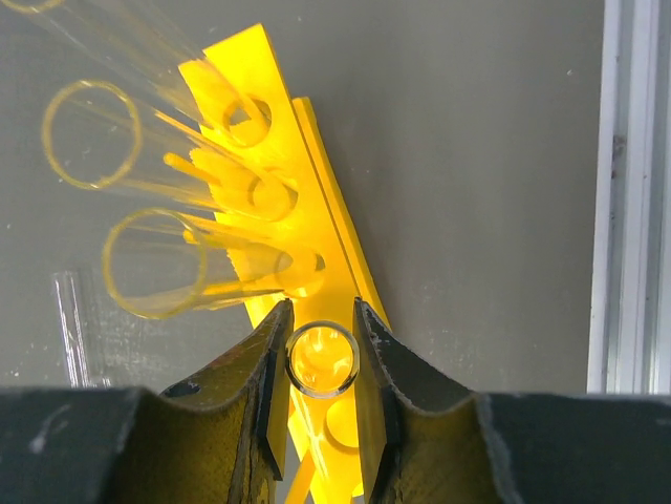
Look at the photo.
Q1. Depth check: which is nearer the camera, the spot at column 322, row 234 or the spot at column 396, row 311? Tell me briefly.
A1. The spot at column 322, row 234 is the nearer one.

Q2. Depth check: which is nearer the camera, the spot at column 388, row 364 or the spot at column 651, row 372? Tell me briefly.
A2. The spot at column 388, row 364 is the nearer one.

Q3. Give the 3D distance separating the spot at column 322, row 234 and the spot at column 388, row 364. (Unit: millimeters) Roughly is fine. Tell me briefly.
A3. I get 74 millimeters.

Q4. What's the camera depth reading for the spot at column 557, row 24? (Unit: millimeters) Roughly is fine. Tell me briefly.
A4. 235 millimeters or so.

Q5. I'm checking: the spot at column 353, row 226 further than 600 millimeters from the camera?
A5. Nope.

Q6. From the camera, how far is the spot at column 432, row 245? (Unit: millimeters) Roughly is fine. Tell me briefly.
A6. Close to 243 millimeters.

